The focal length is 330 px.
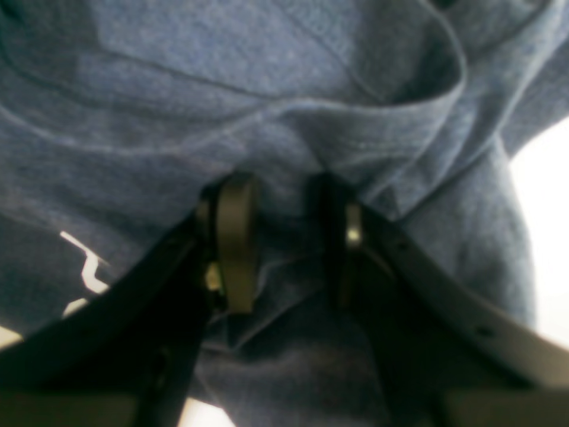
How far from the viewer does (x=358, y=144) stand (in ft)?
0.342

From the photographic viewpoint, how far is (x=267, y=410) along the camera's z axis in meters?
0.120

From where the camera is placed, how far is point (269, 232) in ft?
0.387

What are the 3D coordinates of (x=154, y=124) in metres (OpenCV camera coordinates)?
(-0.045, -0.031, 0.112)

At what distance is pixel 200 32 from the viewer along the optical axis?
0.105m

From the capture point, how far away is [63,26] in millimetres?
110

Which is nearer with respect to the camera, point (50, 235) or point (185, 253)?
point (185, 253)

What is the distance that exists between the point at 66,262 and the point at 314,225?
4.01 inches

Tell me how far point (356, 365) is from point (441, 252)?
49mm

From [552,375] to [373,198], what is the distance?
0.236 feet

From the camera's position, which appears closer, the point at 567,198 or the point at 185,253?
the point at 185,253

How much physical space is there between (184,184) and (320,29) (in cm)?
6.8

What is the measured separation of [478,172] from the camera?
0.103 m

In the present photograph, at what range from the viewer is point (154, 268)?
75 mm

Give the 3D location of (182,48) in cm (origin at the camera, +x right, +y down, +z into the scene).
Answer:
(-3.3, -5.4, 10.7)

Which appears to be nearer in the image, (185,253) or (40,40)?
(185,253)

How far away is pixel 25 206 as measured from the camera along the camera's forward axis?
0.121m

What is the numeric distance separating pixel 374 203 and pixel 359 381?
63 millimetres

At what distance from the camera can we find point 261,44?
0.105m

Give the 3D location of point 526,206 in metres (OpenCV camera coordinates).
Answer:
(0.079, -0.002, 0.105)

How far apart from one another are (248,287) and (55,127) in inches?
3.39
